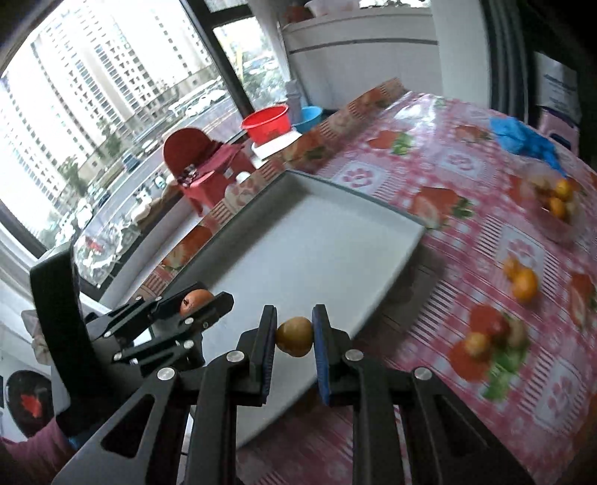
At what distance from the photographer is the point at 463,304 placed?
17.0cm

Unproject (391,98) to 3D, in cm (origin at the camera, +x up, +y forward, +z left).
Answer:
(38.7, 43.0, -24.3)

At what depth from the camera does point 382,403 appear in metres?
0.05

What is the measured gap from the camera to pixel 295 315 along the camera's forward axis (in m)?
0.22

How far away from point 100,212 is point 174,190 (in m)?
0.81

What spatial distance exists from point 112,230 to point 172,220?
22.99 inches

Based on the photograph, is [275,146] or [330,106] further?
[330,106]

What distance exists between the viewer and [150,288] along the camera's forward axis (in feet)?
0.95

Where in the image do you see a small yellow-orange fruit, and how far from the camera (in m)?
(294, 336), 0.100 m

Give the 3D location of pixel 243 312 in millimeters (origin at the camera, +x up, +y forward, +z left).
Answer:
(-63, 244, 54)

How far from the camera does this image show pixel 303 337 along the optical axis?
0.327 ft

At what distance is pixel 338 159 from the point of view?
1.152 ft

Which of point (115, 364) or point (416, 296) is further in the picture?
point (416, 296)

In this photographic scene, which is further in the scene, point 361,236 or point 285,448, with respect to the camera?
point 361,236

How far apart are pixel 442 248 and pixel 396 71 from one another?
137.8cm

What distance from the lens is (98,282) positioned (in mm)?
1093

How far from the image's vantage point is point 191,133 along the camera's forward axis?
42.34 inches

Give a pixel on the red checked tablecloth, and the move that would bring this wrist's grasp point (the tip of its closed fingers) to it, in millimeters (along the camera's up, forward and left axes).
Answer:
(466, 261), offset (30, 60, -181)

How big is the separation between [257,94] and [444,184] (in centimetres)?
183.8
